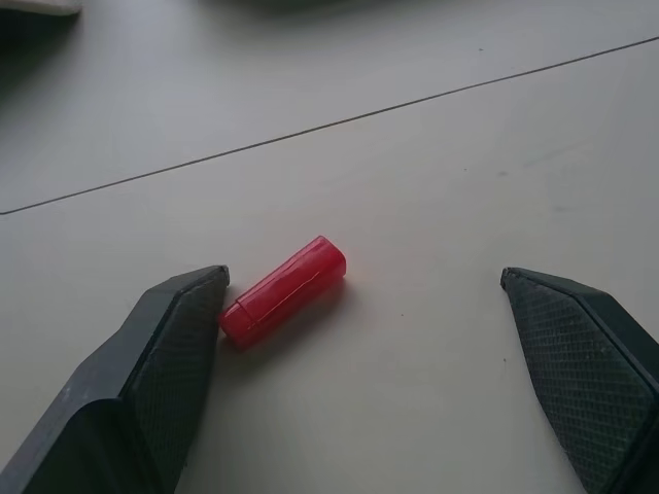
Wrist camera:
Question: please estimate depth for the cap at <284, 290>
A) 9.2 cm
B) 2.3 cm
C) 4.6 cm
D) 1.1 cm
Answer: A)

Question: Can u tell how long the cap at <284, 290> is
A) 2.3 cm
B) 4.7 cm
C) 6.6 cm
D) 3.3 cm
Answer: D)

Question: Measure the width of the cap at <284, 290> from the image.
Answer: 1.1 cm

